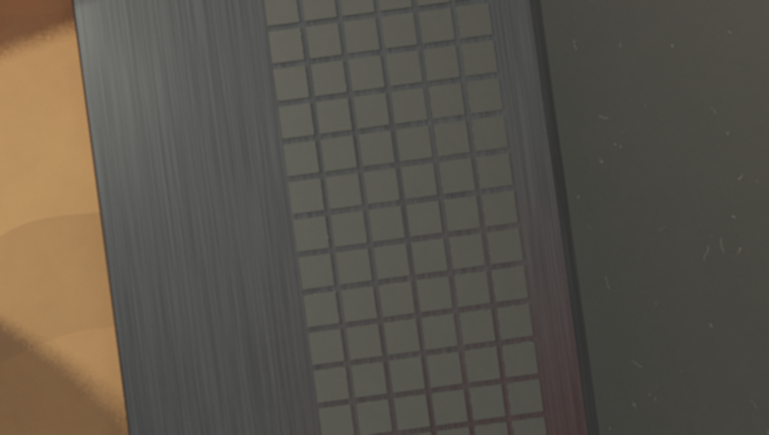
Input: Could you estimate how far the spot at pixel (160,253) is from the camera in millimetres?
Output: 371 mm.
Input: Checking: how far is the spot at pixel (63,332) from my camera right now in millimetres?
Output: 382 mm.
Input: Under 800 mm from the camera, the spot at pixel (486,317)?
Output: Yes.
Input: What's the range from the camera to the spot at pixel (251,238) in millimetres?
Output: 371 mm.
Input: What is the Euclidean distance between the spot at pixel (160,253) and the spot at pixel (63,332) in millimetres?
Output: 69 mm.
Input: Tell me the distance from the viewpoint to the spot at pixel (514,49). Answer in millimetres.
Output: 371 mm.
Input: The spot at pixel (486,317) from the spot at pixel (408,84), distance in millimetres?
Output: 123 mm.
Input: Work out how far the spot at pixel (408,84) is from the camera's viewpoint. Answer in millimetres.
Output: 371 mm.
